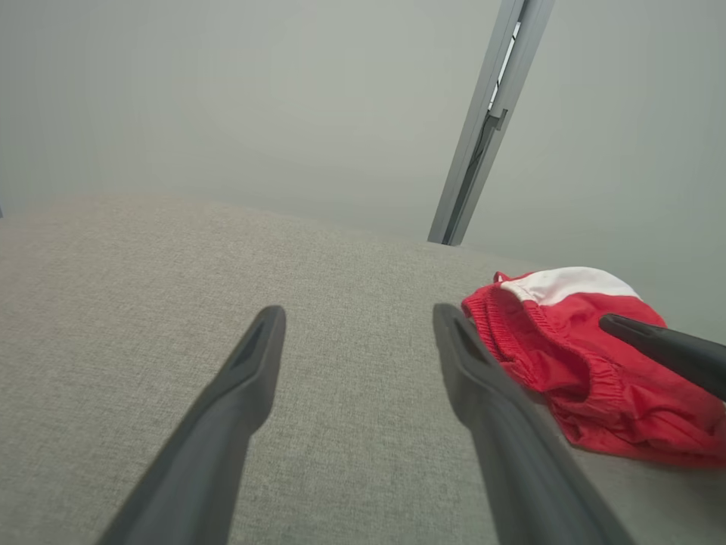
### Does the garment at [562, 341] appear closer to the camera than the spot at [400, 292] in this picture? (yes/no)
Yes.

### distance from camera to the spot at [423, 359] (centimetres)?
Roughly 24.6 centimetres from the viewpoint.

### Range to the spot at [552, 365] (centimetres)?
It's roughly 22.7 centimetres from the lens.

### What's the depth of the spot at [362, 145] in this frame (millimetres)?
Roughly 669 millimetres.

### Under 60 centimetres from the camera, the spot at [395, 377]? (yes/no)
Yes.

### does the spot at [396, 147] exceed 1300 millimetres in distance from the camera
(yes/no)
No.

